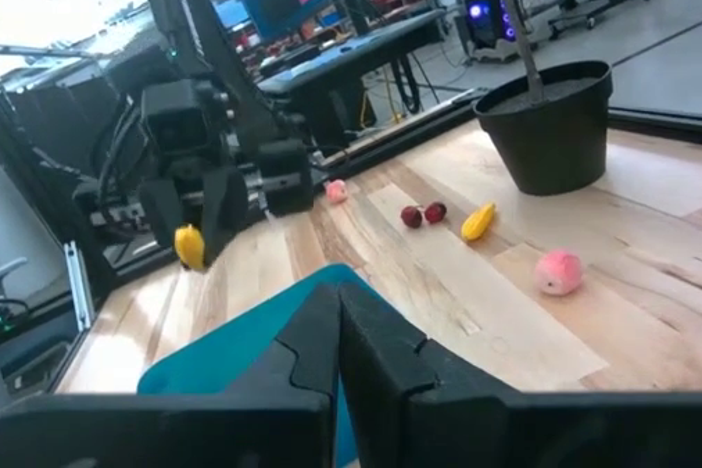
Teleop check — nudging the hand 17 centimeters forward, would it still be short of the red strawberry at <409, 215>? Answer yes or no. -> yes
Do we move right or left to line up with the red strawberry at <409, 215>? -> Pretty sure it's right.
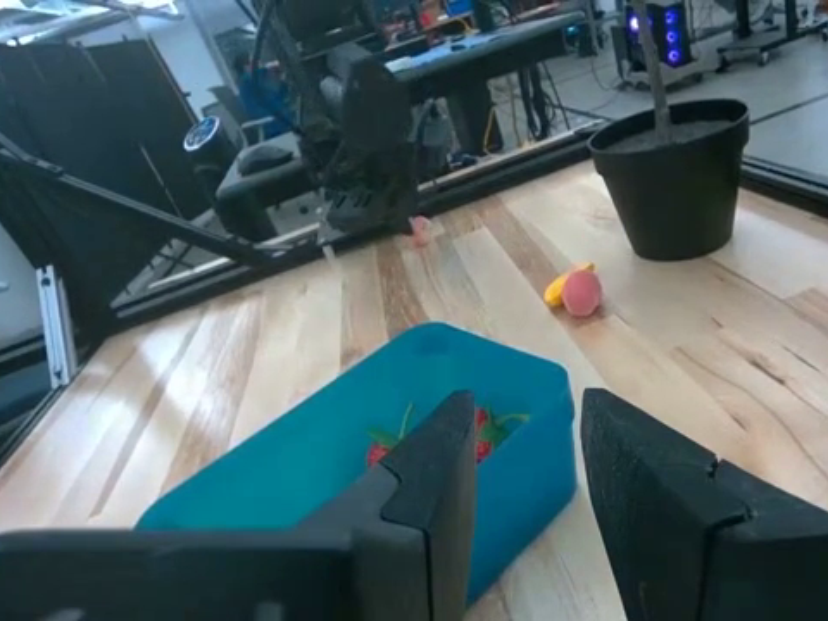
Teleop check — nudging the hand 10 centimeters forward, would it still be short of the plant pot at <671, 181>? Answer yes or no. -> yes
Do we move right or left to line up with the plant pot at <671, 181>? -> Pretty sure it's right.
